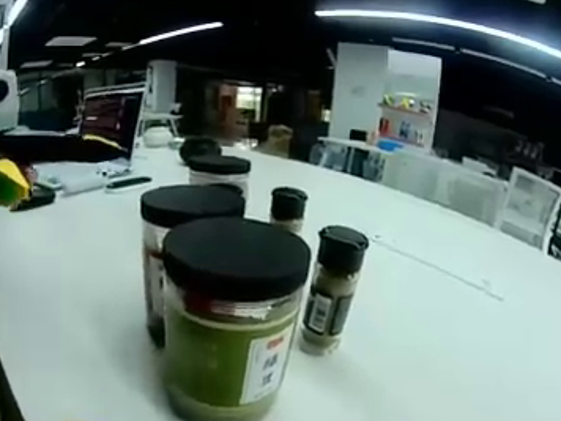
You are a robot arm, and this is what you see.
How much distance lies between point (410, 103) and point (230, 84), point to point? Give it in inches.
121.3
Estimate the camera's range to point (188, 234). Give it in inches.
7.3
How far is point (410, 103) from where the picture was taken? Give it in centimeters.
379.3
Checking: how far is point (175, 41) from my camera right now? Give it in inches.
203.8
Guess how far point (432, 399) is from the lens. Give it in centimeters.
23.6
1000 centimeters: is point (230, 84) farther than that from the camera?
no
